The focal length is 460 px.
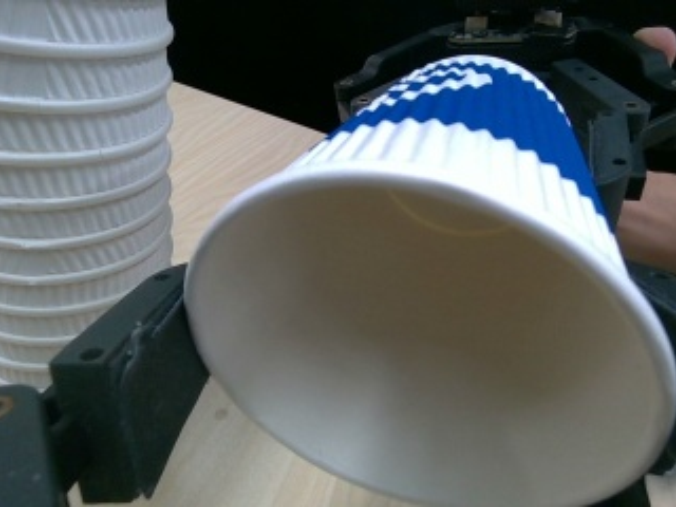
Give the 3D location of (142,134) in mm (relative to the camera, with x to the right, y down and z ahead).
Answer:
(-63, -39, 151)

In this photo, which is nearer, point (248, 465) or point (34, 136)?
point (34, 136)

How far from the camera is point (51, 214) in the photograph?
0.475 feet

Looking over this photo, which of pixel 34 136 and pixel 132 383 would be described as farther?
pixel 34 136

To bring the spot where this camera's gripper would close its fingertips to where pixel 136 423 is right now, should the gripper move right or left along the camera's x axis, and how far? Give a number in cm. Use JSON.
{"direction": "left", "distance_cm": 4.2}

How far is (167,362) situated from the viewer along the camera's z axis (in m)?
0.069

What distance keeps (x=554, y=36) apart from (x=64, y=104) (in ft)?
0.546

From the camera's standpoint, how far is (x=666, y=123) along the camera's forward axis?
133 mm

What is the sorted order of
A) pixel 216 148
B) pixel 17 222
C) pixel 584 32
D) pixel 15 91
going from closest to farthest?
pixel 15 91
pixel 17 222
pixel 584 32
pixel 216 148

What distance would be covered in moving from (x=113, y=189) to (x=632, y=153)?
0.156 meters

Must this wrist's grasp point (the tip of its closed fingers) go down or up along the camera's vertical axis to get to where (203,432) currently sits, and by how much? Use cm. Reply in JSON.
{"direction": "down", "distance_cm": 7.8}

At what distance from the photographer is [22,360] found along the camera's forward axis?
0.177 meters

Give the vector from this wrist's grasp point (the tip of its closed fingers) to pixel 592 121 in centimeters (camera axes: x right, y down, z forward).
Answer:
(5.7, -4.5, 1.3)

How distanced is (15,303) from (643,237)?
13.83 inches

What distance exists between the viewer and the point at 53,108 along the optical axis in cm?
12.6

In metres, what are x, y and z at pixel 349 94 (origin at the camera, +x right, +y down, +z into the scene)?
(0.005, -0.061, 0.175)

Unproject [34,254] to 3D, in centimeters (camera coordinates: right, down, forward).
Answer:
(-9.7, 0.0, 15.1)

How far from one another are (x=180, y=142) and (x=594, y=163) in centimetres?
43.0

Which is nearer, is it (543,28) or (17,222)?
(17,222)

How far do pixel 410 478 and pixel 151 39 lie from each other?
13.8 cm

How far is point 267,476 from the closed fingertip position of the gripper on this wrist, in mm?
144

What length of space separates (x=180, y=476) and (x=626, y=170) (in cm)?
20.6

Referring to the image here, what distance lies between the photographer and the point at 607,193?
0.101m

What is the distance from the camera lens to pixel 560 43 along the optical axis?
0.167m

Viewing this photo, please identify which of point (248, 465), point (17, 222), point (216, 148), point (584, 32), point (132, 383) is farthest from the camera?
point (216, 148)

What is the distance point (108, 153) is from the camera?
142mm

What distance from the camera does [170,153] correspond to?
175mm
